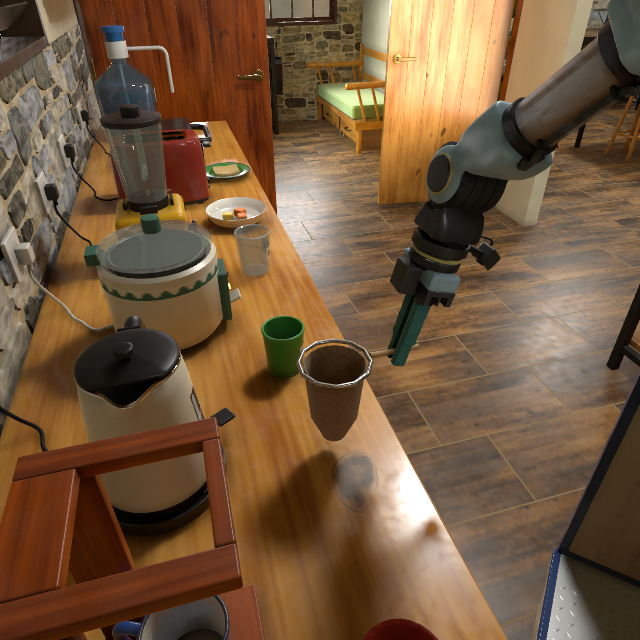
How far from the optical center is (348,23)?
5492 millimetres

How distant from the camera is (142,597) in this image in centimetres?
29.3

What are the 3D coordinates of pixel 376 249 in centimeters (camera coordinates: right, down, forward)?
(35.6, -44.5, 316.1)

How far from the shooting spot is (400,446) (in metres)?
0.751

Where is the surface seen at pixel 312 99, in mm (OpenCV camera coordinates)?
(-87, -2561, 5820)

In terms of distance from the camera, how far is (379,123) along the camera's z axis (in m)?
4.718

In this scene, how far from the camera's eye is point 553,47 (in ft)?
9.549

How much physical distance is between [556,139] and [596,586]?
1263mm

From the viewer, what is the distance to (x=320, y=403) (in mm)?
656

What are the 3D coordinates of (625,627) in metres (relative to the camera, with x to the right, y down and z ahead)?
(0.720, 0.725, 1.181)

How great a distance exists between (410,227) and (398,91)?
0.890m

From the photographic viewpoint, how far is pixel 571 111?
423 millimetres

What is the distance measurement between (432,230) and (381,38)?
5.363m

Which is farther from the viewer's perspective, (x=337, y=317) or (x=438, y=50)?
(x=438, y=50)

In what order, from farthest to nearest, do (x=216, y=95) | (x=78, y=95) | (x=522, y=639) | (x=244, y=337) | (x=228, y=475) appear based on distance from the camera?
(x=216, y=95) → (x=78, y=95) → (x=522, y=639) → (x=244, y=337) → (x=228, y=475)

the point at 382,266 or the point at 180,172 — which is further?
the point at 382,266

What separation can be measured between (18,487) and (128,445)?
7.7 centimetres

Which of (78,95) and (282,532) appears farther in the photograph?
(78,95)

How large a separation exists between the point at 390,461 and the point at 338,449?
78 mm

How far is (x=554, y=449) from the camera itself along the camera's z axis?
71.95 inches

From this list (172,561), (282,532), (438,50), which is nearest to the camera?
(172,561)

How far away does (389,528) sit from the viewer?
2.100 feet

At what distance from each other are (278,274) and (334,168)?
3.531 m
